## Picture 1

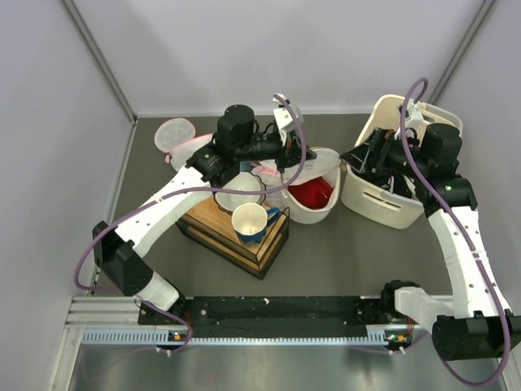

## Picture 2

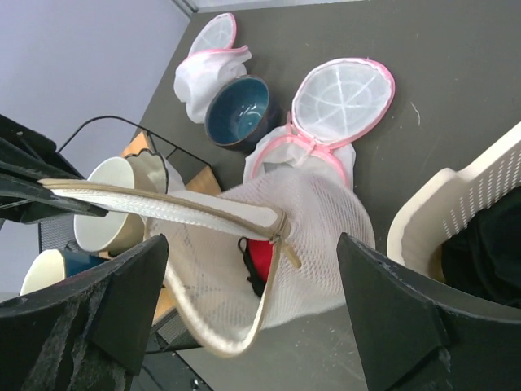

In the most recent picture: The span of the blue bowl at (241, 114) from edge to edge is 13.6 centimeters.
